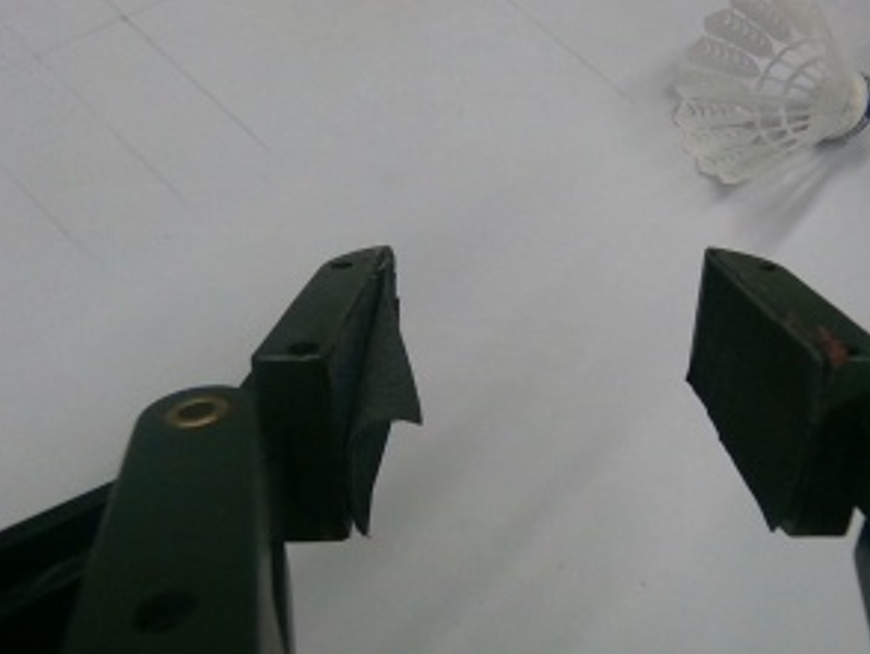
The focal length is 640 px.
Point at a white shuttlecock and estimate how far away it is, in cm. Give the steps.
Pixel: (773, 93)
Edges: (705, 21), (807, 147)
Size in pixels = √((807 − 705)² + (147 − 21)²) = 162 px
Actual size ≈ 6.3 cm
Depth = focal length × actual size ÷ size in pixels = 640 × 6.3 ÷ 162 = 24.9 cm
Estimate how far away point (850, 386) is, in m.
0.08
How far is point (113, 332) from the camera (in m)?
0.17
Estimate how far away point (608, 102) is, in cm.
24.5
